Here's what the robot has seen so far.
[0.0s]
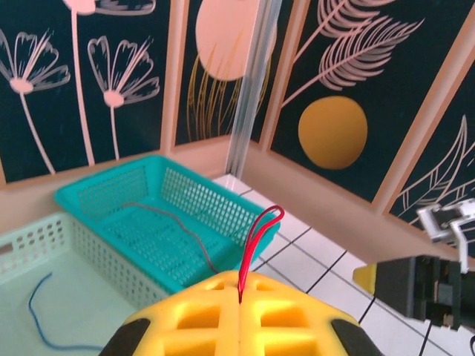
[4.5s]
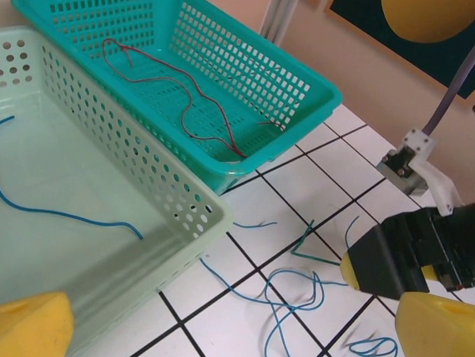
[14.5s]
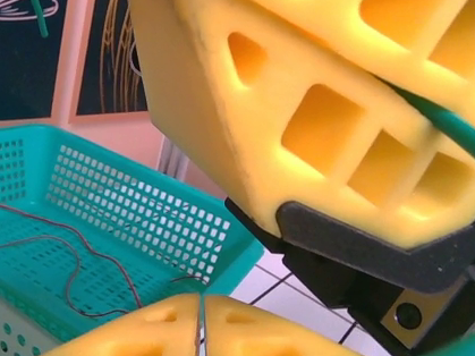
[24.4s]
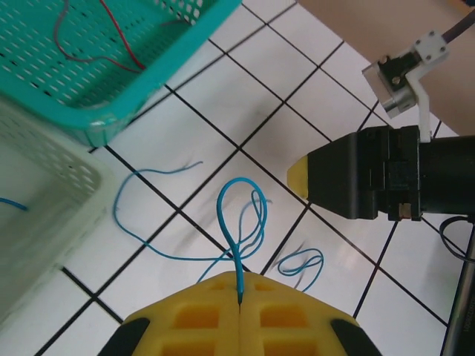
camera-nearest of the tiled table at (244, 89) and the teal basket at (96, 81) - The teal basket
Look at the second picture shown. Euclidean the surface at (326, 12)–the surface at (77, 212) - 61 cm
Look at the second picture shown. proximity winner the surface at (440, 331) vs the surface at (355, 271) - The surface at (440, 331)
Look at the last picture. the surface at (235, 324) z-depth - 6 cm
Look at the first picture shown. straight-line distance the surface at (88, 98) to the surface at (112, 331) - 39 cm
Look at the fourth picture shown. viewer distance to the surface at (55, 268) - 22 cm
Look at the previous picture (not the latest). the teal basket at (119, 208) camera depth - 55 cm
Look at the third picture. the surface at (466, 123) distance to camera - 6 cm
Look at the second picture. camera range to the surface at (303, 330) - 32 cm
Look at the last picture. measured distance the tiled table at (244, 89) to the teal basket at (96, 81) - 17 cm
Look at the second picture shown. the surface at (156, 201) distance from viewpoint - 35 cm
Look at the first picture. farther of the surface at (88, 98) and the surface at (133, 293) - The surface at (88, 98)
